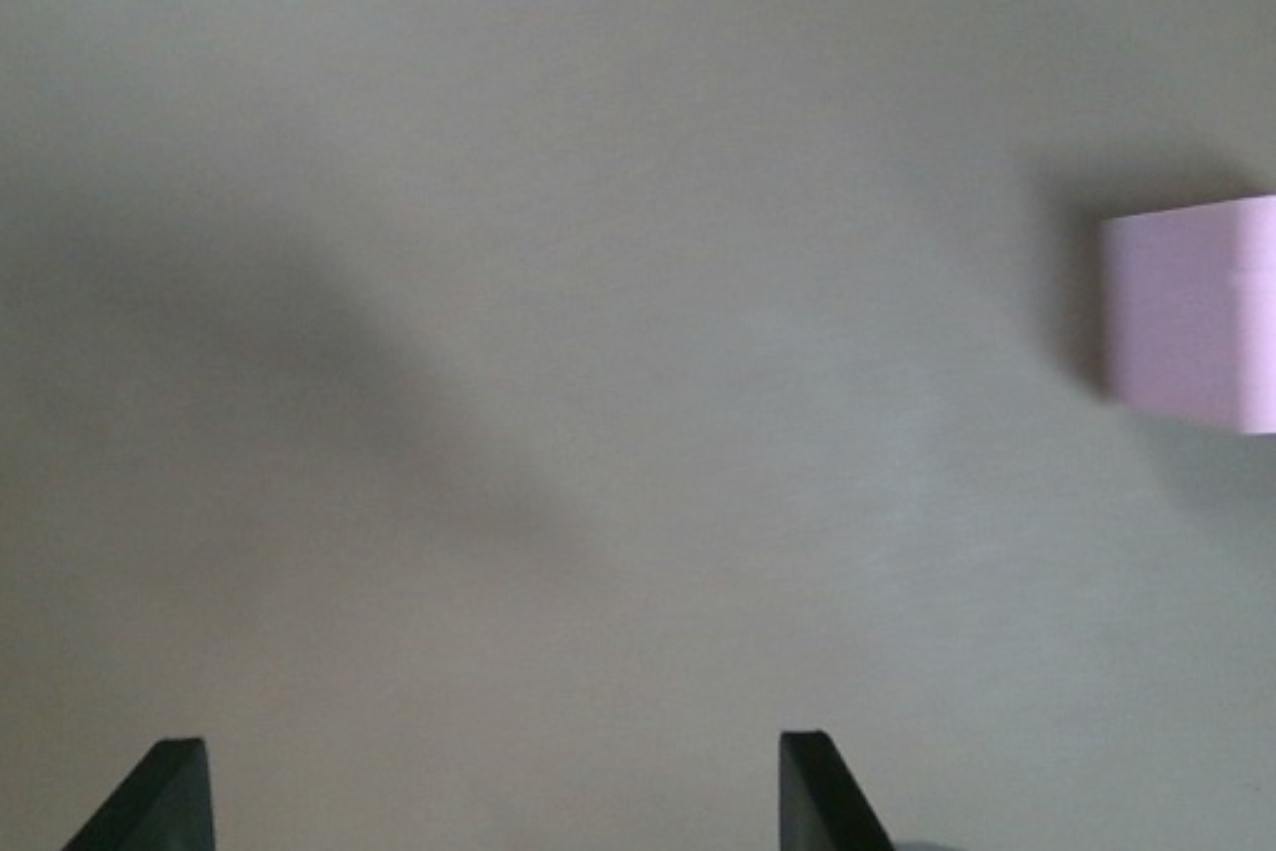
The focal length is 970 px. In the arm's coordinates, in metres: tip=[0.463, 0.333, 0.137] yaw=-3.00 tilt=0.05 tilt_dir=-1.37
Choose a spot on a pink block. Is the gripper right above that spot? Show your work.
Pink block: at (1232, 296)
Where the gripper would land: (524, 557)
Error right in the image ≈ 0.185 m
Error up in the image ≈ 0.077 m
Image right, in the arm's axes = (cos(yaw), sin(yaw)) = (cos(-3.00), sin(-3.00)) = (-0.990, -0.141)
Image up, in the arm's axes = (-sin(yaw), cos(yaw)) = (0.141, -0.990)
Move = error right × image right + error up × image up = 0.185 × (-0.990, -0.141) + 0.077 × (0.141, -0.990) = (-0.172, -0.102) m
New position = tip + move = (0.463, 0.333) + (-0.172, -0.102) = (0.291, 0.231) m
Length of the move = √((-0.172)² + (-0.102)²) = 0.200 m
Lined up (within 0.02 m)? 0.200 ≥ 0.02, so no
